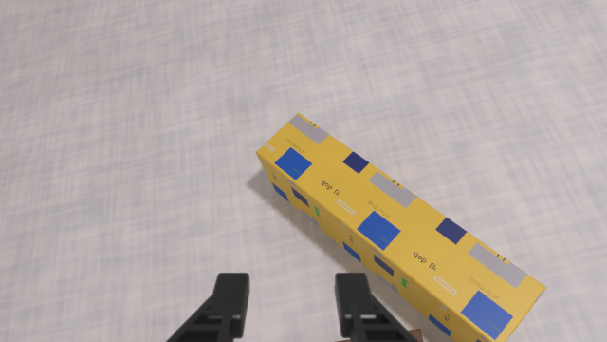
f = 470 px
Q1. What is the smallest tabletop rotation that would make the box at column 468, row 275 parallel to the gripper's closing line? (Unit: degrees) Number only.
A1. 45

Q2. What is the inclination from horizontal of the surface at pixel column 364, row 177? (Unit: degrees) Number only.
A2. 0

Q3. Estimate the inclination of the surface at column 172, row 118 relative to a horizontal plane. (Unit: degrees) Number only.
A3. 0

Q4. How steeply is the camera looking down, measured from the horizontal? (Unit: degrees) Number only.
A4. 59

